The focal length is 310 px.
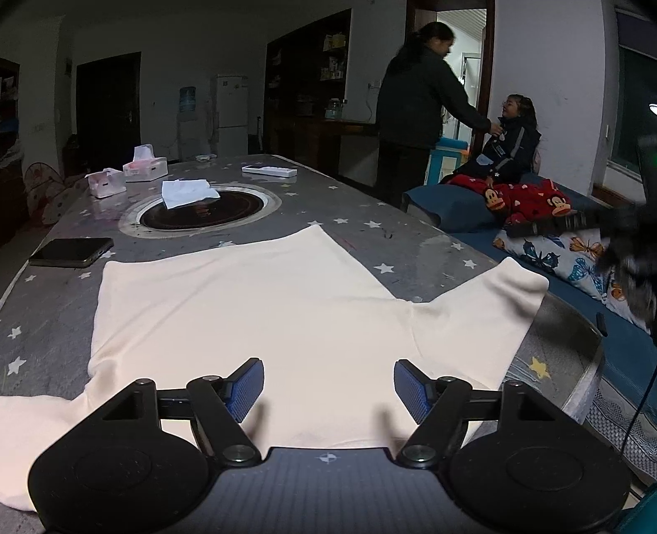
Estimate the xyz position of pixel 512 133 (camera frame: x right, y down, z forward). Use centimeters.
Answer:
(98.7, -74.1, 134.5)

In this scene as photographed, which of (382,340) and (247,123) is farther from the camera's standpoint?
(247,123)

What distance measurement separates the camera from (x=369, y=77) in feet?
8.13

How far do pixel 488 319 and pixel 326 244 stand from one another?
0.20 metres

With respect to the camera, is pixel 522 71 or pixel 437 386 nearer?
pixel 437 386

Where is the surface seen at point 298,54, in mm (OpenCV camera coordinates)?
(-404, -2873, 3427)

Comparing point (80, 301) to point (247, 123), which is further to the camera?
point (247, 123)

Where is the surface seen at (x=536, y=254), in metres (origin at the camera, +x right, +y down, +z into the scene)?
(0.913, -0.073, 1.138)

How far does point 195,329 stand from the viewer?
0.23 meters

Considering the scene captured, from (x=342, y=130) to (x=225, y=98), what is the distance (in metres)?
2.57

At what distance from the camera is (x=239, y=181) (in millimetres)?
717

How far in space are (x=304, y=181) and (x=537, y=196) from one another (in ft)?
3.97

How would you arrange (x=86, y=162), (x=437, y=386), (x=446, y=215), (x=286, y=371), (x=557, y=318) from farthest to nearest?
(x=86, y=162)
(x=446, y=215)
(x=557, y=318)
(x=286, y=371)
(x=437, y=386)

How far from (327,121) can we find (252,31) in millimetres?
3301

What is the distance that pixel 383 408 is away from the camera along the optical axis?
0.18 meters

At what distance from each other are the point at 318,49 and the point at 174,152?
2562 millimetres

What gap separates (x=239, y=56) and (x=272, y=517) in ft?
17.07

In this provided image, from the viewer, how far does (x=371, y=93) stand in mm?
2513

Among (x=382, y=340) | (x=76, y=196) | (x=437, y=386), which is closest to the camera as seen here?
(x=437, y=386)

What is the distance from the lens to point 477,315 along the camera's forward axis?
0.27 metres

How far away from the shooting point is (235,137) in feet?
13.45

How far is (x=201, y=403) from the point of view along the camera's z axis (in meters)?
0.08

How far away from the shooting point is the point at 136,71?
317.3 cm
